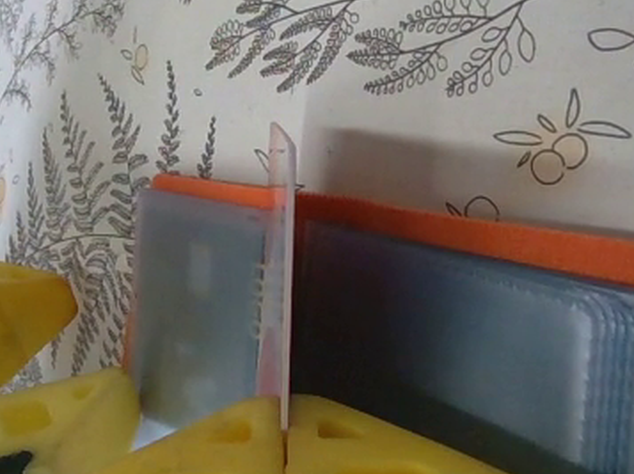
What's farther from the viewpoint: the surface at x=9, y=126 or the surface at x=567, y=341?
a. the surface at x=567, y=341 b. the surface at x=9, y=126
Answer:
b.
How far back from the lens is the surface at x=427, y=442?
a. 0.079 meters b. 0.168 meters c. 0.037 meters
Answer:
a.
What's the camera's distance to the surface at x=38, y=309?
a. 0.203 meters b. 0.437 meters c. 0.939 meters
Answer:
a.
